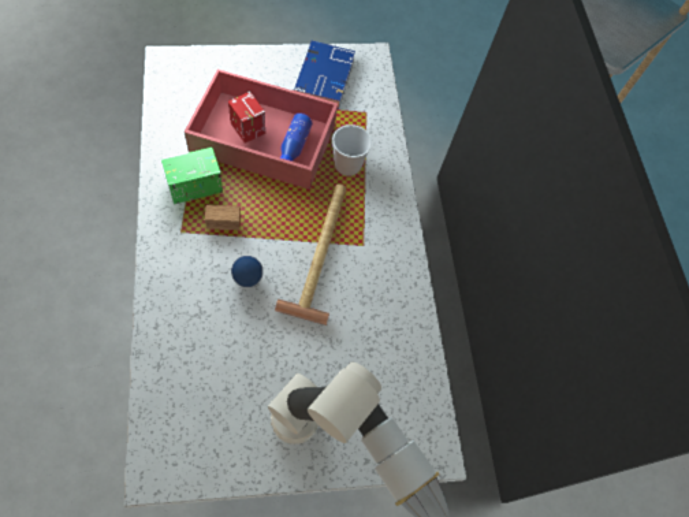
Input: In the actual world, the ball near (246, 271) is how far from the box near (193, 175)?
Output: They're about 0.25 m apart.
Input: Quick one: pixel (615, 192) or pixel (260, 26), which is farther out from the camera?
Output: Farther: pixel (260, 26)
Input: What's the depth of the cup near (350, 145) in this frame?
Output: Roughly 1.43 m.
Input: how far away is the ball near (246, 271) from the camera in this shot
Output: The depth is 1.22 m.
